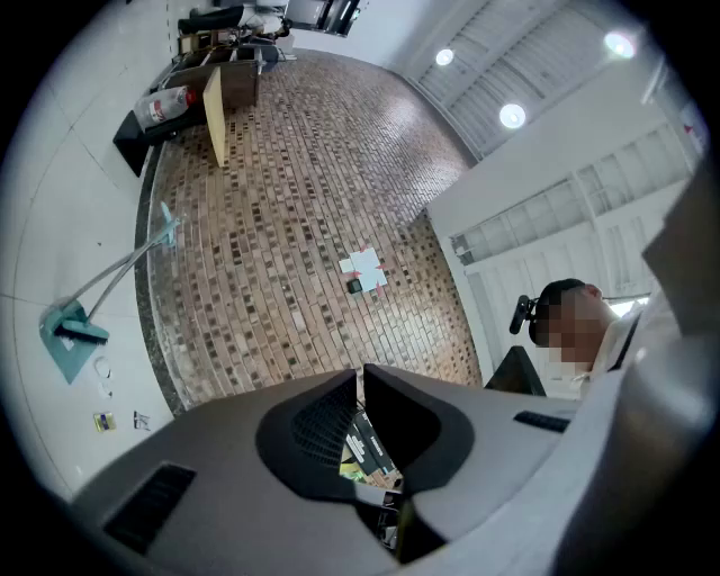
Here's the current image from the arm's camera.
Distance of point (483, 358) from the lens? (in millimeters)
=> Looks like 1606 mm.
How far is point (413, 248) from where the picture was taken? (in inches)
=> 58 in.
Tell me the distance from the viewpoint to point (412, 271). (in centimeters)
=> I'd estimate 140 cm.
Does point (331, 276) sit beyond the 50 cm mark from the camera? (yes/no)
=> yes
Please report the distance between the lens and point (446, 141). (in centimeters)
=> Approximately 252 cm.
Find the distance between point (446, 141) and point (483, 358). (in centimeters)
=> Straight line: 375 cm.
